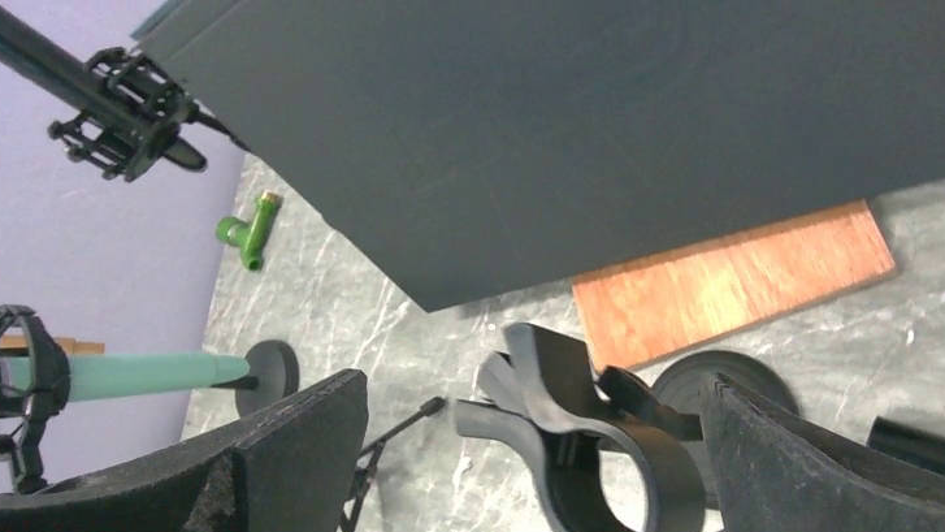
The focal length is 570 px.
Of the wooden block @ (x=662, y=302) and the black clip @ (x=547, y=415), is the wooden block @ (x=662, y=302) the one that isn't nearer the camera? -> yes
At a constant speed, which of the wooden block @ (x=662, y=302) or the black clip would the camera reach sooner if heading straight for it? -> the black clip
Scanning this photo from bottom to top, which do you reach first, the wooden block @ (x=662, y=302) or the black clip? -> the black clip
